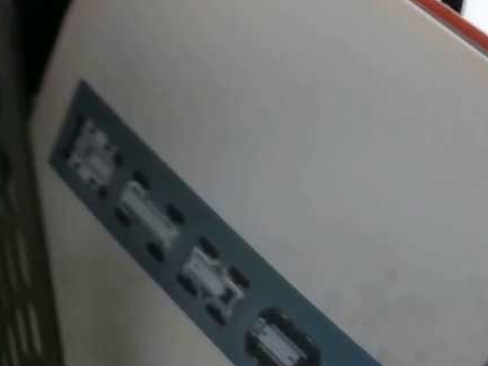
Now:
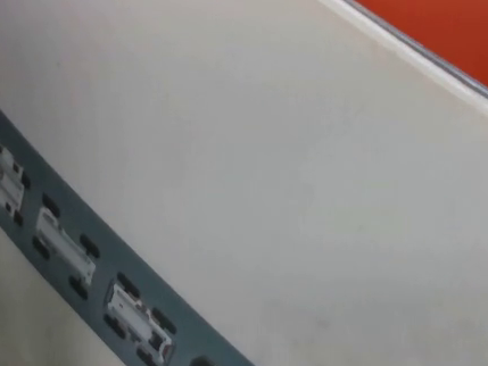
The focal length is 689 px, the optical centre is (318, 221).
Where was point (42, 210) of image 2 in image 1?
[130, 184]
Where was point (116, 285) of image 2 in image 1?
[196, 248]
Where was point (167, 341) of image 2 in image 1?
[239, 295]
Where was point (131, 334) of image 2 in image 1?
[203, 291]
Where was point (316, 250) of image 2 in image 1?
[383, 221]
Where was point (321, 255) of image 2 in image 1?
[387, 225]
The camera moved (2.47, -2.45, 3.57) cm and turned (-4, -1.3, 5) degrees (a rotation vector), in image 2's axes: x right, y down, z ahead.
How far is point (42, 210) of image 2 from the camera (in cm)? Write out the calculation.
Match in image 1: (130, 184)
Lens distortion: small
Without the rotation = (130, 184) rotated by (4, 1.3, -5) degrees = (141, 152)
Shift in x = 141 - 42 = 99 px
Pixels from centre = 141 - 318 = -177 px
Depth = (focal length · move right - pixels from centre · move ahead) / shift = (689 · 2.47 - (-177) · 3.57) / 99 = (1701.83 - (-631.89)) / 99 = 2333.72 / 99 = 23.6 cm
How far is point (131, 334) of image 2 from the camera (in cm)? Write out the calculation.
Match in image 1: (203, 291)
Lens distortion: small
Without the rotation = (203, 291) rotated by (4, 1.3, -5) degrees = (224, 252)
Shift in x = 224 - 131 = 93 px
Pixels from centre = 224 - 318 = -94 px
Depth = (focal length · move right - pixels from centre · move ahead) / shift = (689 · 2.47 - (-94) · 3.57) / 93 = (1701.83 - (-335.58)) / 93 = 2037.41 / 93 = 21.9 cm
